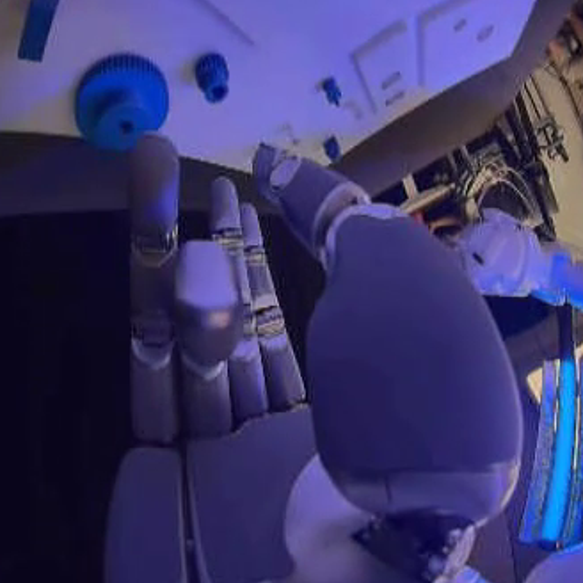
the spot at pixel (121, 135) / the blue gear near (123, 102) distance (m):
0.023
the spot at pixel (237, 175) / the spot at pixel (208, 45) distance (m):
0.164
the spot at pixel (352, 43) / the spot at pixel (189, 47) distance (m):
0.126
